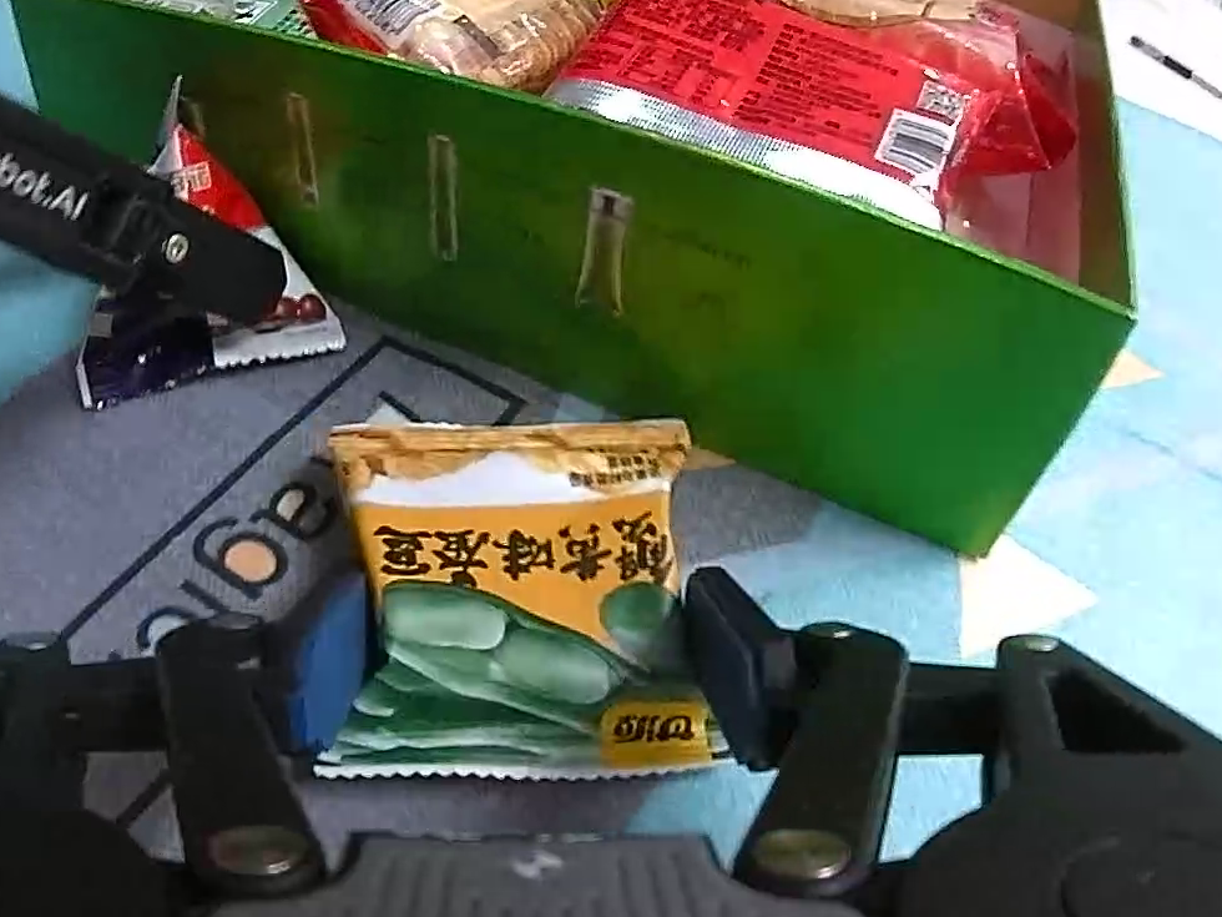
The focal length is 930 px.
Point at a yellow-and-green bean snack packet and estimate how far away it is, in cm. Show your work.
Position in the image: (523, 558)
Edge pixels: (519, 426), (523, 776)
Size in the image = sqrt((523 - 519)^2 + (776 - 426)^2) = 350 px
Real size ≈ 5.5 cm
Distance = focal length * real size / size in the image = 930 * 5.5 / 350 = 14.6 cm
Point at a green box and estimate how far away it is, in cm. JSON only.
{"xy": [904, 372], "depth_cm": 15.7}
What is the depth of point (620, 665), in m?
0.131
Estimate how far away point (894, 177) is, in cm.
17.2
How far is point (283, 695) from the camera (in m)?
0.090
